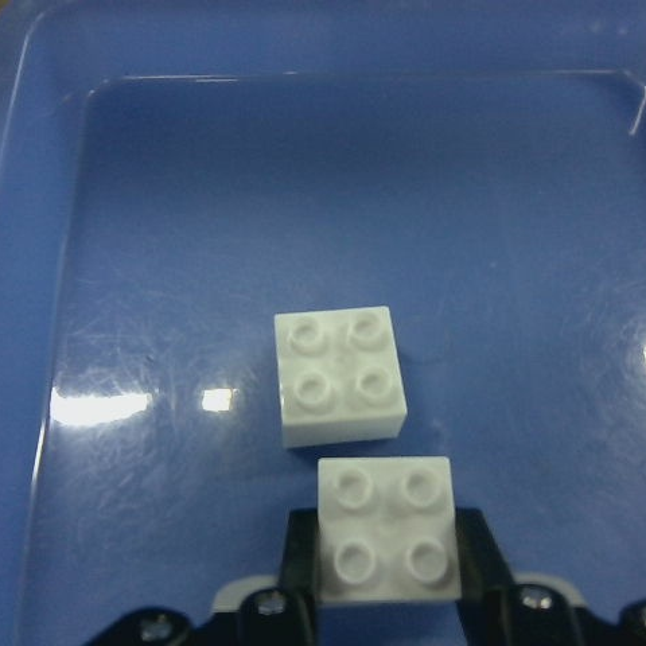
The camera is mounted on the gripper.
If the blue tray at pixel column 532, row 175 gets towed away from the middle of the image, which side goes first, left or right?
right

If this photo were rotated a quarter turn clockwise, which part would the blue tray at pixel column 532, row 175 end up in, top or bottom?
bottom

